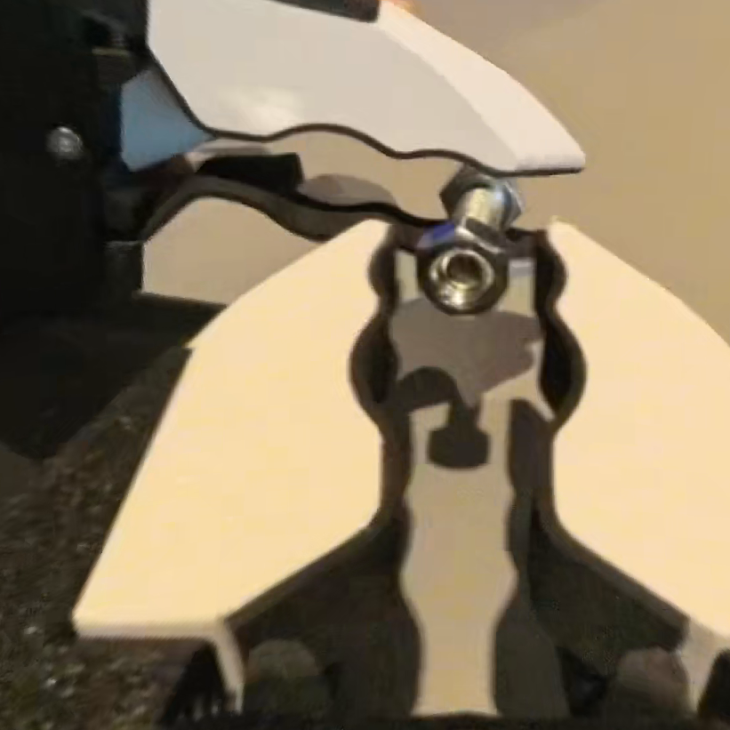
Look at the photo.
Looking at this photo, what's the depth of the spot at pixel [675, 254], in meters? 0.224 m, roughly.
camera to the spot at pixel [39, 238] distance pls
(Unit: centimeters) I'd estimate 15.3 cm.
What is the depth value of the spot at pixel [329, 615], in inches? 3.0 in or so.
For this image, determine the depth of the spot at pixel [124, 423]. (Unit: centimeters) I'd estimate 8.7 cm.
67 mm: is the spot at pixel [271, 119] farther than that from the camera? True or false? true
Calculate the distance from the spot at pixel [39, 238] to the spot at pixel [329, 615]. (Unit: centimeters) About 11.1 cm.
